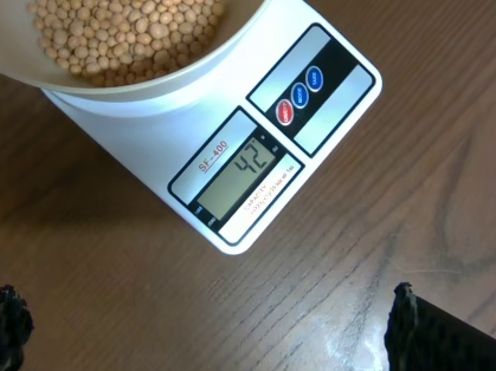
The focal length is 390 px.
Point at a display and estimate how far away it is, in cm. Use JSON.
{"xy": [251, 162], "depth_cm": 23.8}
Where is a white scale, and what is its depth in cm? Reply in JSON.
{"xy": [225, 155], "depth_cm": 23.7}
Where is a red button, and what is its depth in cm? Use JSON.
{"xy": [283, 106], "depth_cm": 24.2}
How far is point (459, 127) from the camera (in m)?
0.259
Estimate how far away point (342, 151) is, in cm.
25.7
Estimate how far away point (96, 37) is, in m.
0.212
